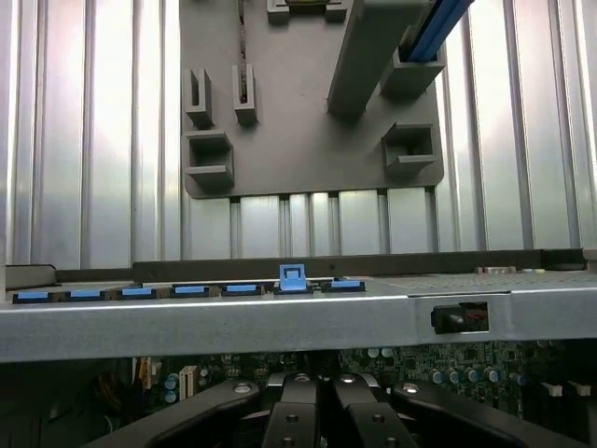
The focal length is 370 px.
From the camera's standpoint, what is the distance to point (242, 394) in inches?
3.77

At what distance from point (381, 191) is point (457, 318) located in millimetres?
189

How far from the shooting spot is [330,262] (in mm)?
278

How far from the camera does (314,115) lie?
0.302 meters

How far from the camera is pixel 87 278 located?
284 mm

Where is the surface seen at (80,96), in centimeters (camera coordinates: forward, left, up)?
(30.7, 18.3, 11.2)

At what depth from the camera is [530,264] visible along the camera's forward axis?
10.91 inches

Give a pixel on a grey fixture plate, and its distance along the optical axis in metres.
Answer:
(308,112), 0.302 metres

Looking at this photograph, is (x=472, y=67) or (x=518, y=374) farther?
(x=472, y=67)

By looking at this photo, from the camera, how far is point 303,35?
30.9 centimetres

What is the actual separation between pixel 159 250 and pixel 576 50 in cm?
39.5

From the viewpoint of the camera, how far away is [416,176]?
0.299 meters

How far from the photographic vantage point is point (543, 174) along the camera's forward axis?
0.305 metres

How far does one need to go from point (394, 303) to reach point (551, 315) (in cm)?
5.5

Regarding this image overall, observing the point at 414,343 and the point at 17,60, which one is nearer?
the point at 414,343

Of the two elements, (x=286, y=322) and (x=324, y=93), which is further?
(x=324, y=93)

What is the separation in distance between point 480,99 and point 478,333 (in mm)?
256

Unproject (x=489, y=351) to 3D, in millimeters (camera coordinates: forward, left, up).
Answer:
(270, -142, -91)
